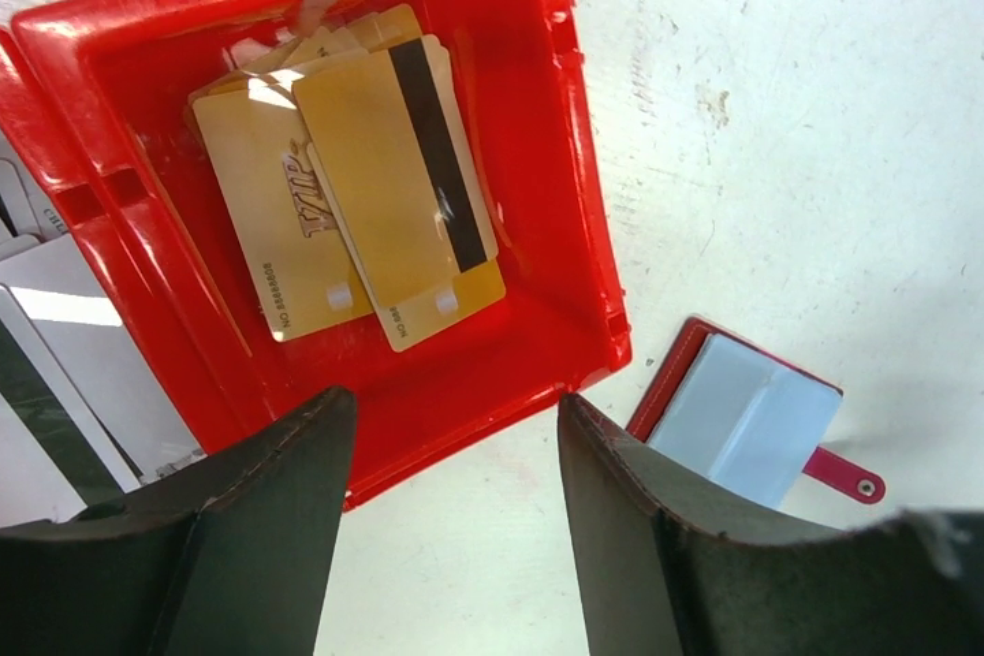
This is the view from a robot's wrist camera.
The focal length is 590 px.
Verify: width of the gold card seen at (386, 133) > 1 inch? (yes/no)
yes

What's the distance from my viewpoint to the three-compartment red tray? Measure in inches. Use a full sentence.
The three-compartment red tray is at a depth of 4.6 inches.

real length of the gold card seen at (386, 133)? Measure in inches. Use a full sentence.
The estimated length of the gold card seen at (386, 133) is 3.3 inches.

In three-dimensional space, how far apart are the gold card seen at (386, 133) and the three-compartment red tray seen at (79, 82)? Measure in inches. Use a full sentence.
The segment joining the gold card seen at (386, 133) and the three-compartment red tray seen at (79, 82) has a length of 4.1 inches.

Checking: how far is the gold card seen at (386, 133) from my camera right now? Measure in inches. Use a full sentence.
The estimated depth of the gold card seen at (386, 133) from the camera is 8.1 inches.

